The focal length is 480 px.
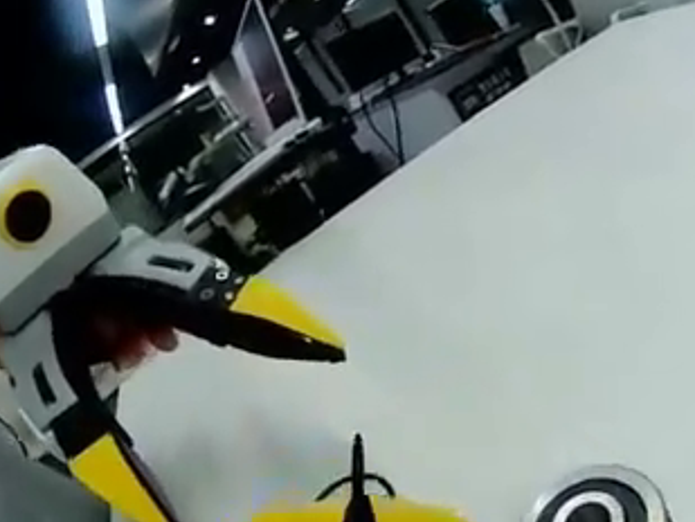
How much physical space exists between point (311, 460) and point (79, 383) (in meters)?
0.117

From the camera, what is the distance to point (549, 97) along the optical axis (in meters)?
0.584

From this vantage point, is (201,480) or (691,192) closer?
(691,192)

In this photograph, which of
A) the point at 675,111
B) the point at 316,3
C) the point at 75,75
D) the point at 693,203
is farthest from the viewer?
the point at 316,3

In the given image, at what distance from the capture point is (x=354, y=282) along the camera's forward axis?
1.305 feet

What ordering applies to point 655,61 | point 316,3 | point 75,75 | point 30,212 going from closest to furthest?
point 30,212, point 655,61, point 75,75, point 316,3

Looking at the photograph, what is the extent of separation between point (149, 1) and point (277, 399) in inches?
31.59

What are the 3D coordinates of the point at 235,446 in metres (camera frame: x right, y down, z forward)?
(-0.069, 0.113, 0.270)

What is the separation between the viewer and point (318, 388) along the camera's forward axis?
0.280 m

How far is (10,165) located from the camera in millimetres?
163

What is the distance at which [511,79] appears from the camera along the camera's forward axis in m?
2.150

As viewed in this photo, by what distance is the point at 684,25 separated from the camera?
21.66 inches

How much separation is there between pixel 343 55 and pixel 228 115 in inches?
94.45

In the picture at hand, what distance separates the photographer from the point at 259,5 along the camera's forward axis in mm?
682

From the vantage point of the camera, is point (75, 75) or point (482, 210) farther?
point (75, 75)

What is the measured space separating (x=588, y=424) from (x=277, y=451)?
16.3 centimetres

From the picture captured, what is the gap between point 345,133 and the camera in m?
0.825

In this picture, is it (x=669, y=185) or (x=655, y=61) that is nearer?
(x=669, y=185)

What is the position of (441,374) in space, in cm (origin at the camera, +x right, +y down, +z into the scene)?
(4.6, 5.5, 22.5)

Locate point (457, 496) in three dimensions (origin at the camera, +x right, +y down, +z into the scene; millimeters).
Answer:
(40, 85, 155)

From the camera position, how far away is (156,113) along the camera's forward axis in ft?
14.455

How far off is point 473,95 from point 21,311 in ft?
7.259

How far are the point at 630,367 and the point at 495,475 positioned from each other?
0.066 m
